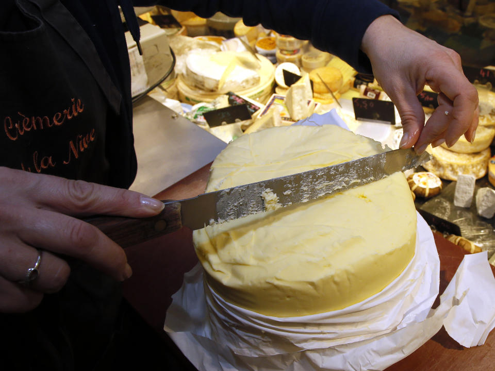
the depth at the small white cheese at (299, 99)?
Maybe 0.712 m.

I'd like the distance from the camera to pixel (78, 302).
I'd estimate 0.467 m.

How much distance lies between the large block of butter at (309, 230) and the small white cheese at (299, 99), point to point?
Around 0.401 m, point to point.

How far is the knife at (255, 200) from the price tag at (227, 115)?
Best guess: 0.361 m.

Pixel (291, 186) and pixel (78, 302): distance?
0.289 m

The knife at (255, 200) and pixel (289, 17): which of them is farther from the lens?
Pixel (289, 17) is the farther one.

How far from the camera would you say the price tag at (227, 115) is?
Depth: 0.689 m.

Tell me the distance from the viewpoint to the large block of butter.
0.362 m, roughly.

